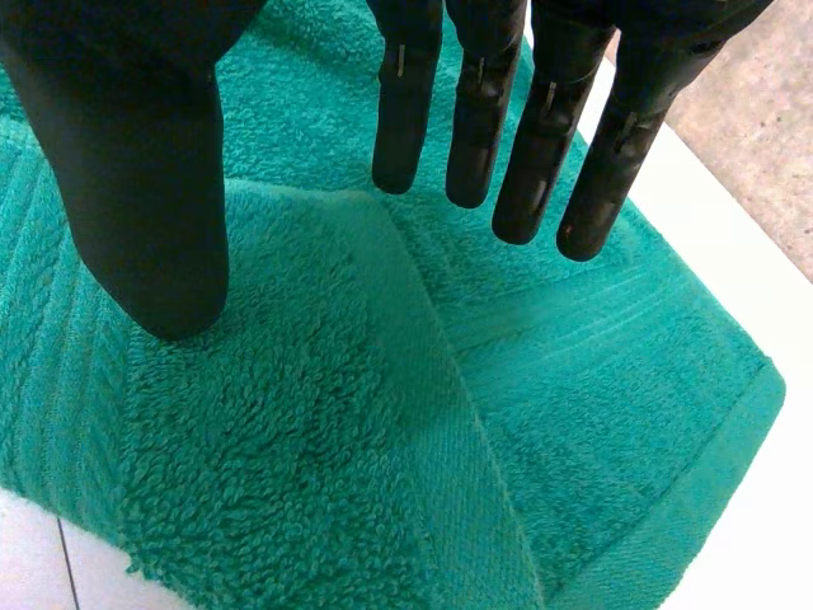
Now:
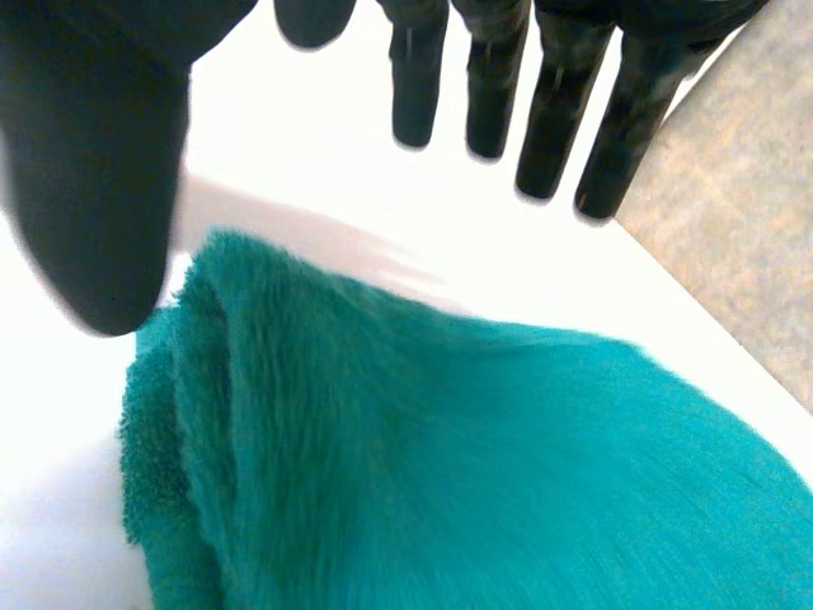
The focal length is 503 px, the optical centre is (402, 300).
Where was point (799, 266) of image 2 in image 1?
out of view
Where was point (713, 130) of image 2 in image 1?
out of view
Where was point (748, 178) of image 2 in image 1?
out of view
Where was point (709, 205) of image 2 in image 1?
out of view
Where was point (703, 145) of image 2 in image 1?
out of view
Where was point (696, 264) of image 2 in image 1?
out of view
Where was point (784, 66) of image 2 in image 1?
out of view
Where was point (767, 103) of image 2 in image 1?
out of view
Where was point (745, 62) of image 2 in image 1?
out of view
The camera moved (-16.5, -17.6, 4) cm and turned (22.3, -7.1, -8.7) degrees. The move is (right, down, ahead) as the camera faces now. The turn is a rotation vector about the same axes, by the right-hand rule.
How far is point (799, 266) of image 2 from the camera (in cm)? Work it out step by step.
Same point in image 1: out of view, so can't triangulate
Estimated depth ≈ 60.1 cm
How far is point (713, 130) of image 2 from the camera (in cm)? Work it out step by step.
Same point in image 1: out of view, so can't triangulate
Estimated depth ≈ 72.9 cm
